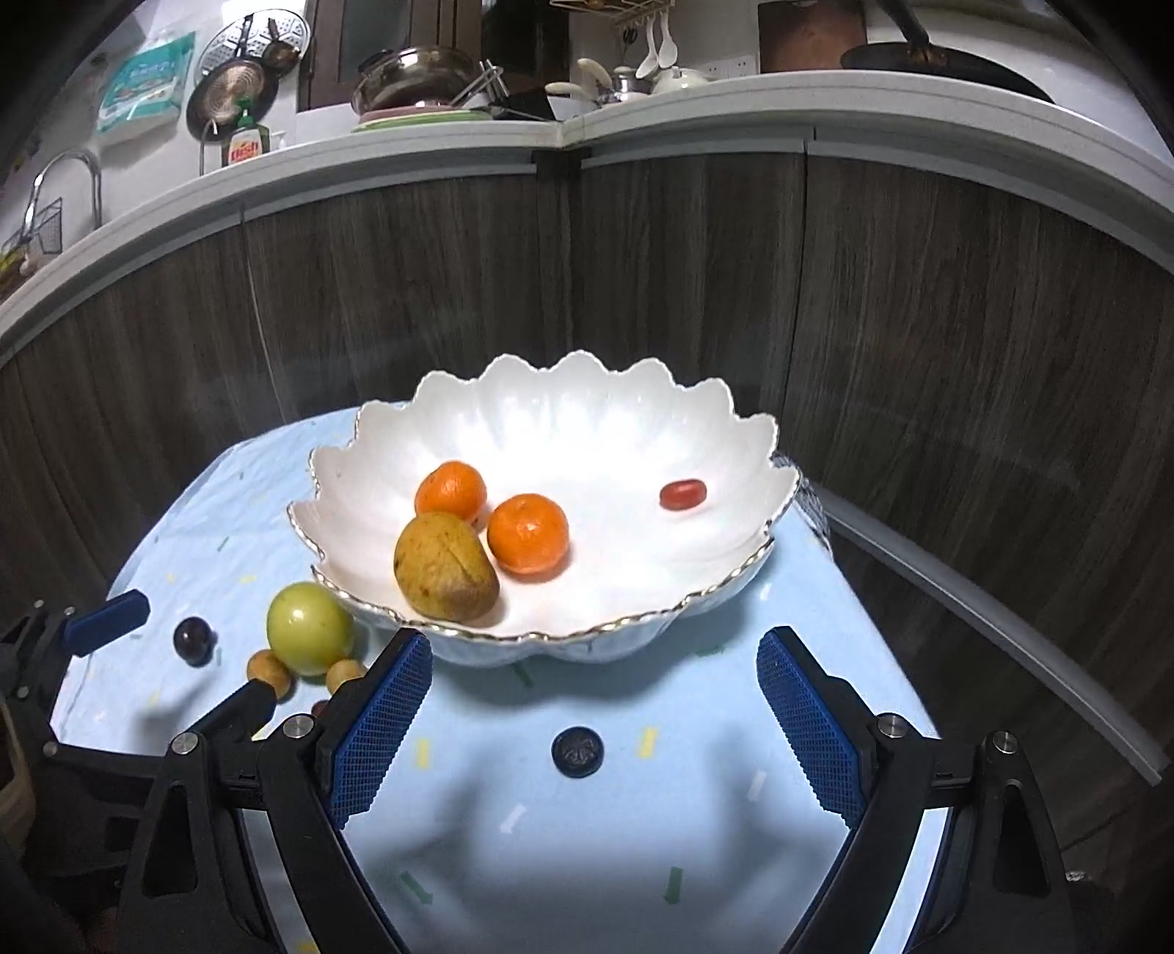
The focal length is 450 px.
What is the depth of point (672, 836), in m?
0.14
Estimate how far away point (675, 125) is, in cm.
34.3
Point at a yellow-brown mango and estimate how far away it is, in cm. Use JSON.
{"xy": [445, 566], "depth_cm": 20.7}
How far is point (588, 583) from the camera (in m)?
0.24
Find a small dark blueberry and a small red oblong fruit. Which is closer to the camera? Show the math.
Small dark blueberry: at (578, 751), depth ~ 16.1 cm
Small red oblong fruit: at (683, 494), depth ~ 28.5 cm
Compare the depths: 16.1 < 28.5
Closer to the camera: small dark blueberry
